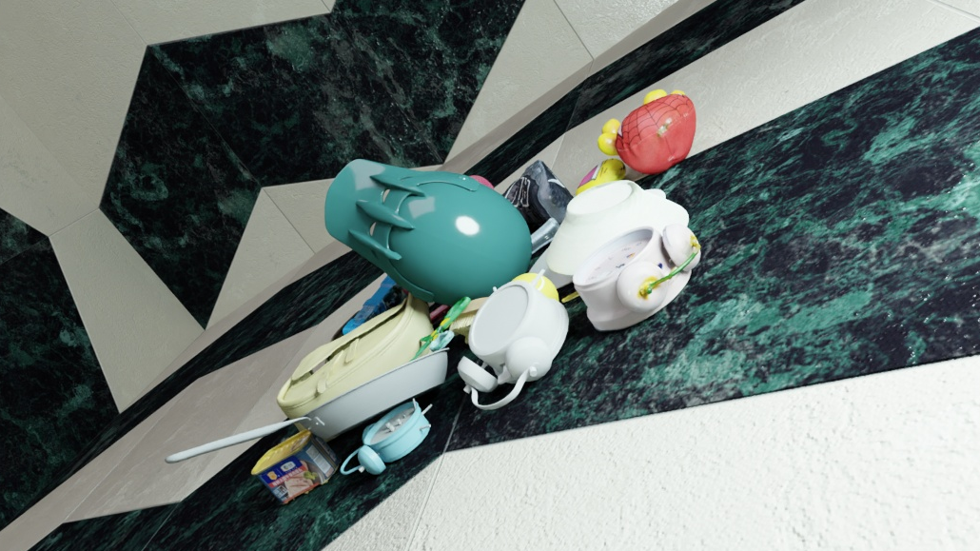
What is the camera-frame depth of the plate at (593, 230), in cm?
119.0
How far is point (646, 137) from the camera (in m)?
1.24
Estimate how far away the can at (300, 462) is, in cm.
108.9
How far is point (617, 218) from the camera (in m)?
1.01
